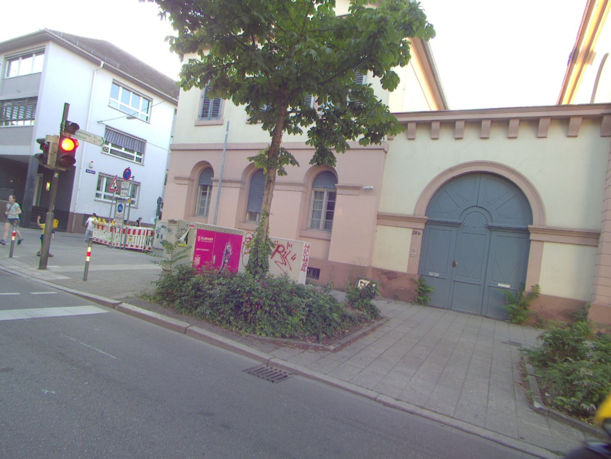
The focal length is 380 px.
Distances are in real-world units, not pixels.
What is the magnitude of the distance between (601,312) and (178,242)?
9.70 meters

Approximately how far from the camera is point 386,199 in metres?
12.0

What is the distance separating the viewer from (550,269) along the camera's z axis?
9885 mm

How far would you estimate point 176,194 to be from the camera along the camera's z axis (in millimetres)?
15615

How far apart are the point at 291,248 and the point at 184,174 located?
7961 millimetres

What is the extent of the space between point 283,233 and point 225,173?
3.48 meters

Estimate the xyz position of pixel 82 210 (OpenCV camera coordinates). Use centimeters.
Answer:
(-1439, -120, 2370)

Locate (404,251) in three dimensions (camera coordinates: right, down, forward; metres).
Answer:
(3.01, 0.65, 11.55)

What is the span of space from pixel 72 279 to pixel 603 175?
12.8 m

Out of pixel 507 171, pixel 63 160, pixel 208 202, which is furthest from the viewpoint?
pixel 208 202

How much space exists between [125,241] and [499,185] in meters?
15.2

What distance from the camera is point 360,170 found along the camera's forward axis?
1201 cm

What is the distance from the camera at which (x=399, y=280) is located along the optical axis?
11.5 m

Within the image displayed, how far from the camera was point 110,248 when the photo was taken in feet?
58.6

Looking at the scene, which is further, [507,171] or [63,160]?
[507,171]

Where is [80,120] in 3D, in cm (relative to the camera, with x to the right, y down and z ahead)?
(-1408, -653, 2317)

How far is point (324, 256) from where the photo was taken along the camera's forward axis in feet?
41.2

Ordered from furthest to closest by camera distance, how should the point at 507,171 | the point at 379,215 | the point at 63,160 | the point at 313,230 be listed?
the point at 313,230 → the point at 379,215 → the point at 507,171 → the point at 63,160

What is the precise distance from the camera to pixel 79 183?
23.3 m

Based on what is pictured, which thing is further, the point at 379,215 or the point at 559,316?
the point at 379,215

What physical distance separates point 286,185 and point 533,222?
7407 mm

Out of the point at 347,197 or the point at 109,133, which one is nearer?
the point at 347,197

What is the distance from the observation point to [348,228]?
472 inches
